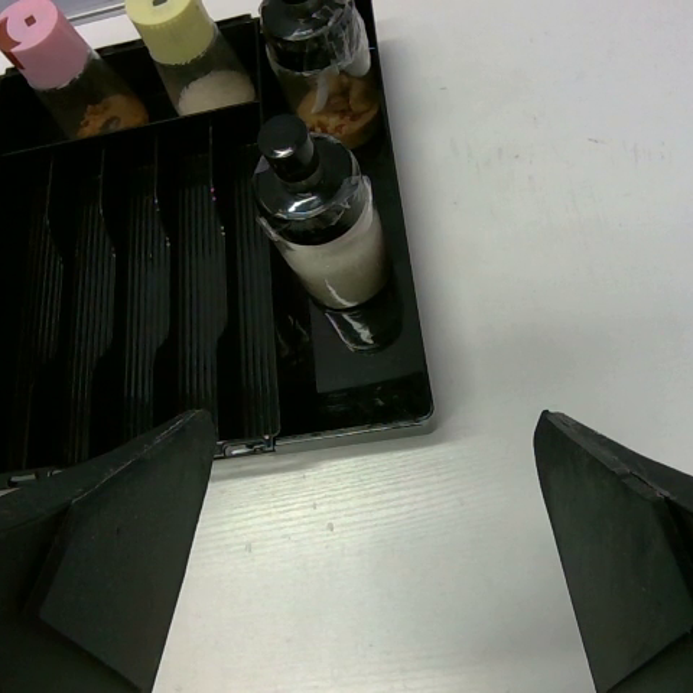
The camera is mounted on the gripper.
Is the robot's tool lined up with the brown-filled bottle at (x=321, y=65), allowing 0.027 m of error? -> No.
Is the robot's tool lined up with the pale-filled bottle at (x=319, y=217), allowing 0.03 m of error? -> No.
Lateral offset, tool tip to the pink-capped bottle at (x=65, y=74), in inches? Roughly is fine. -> 8 in to the left.
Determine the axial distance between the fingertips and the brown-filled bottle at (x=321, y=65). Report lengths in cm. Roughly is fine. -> 28 cm.
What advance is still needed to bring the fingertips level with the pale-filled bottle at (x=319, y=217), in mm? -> 156 mm.
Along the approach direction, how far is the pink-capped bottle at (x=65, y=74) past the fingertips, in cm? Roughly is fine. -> 31 cm.
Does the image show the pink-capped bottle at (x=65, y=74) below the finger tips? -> No.
